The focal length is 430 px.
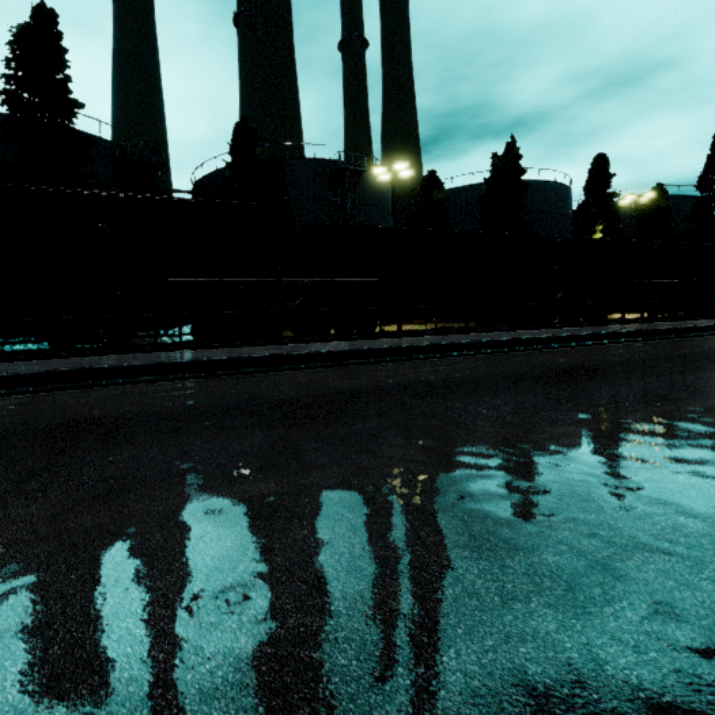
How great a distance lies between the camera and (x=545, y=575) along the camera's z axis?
52.6 inches

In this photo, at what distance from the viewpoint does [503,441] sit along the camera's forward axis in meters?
2.77

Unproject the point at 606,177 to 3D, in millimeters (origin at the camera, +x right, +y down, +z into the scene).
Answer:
(27653, -20156, 49512)

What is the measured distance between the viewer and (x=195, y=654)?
1027 mm

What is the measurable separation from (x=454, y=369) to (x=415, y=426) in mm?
3934

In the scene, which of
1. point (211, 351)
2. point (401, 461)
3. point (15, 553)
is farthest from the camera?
point (211, 351)

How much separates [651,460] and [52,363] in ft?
33.2

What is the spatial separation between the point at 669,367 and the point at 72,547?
6.94 m

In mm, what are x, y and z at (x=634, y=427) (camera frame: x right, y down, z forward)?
(1788, 450, 3006)

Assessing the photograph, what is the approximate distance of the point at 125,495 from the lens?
2.01 metres

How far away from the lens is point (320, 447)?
272 cm

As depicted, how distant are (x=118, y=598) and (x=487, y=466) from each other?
1.70 m

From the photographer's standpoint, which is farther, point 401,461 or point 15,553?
point 401,461

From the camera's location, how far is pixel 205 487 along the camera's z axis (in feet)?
6.86

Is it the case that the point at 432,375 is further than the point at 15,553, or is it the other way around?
the point at 432,375

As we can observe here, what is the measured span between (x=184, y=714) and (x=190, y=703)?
3cm

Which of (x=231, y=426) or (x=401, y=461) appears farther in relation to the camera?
(x=231, y=426)

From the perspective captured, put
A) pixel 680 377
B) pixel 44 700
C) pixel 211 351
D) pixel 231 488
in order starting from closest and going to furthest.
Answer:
1. pixel 44 700
2. pixel 231 488
3. pixel 680 377
4. pixel 211 351

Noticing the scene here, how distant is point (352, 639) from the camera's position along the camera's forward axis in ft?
3.53

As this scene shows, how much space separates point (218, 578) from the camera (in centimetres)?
133

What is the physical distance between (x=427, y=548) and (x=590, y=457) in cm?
135

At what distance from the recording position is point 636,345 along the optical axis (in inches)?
412

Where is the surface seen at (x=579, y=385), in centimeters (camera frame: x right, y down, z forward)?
(236, 29, 487)
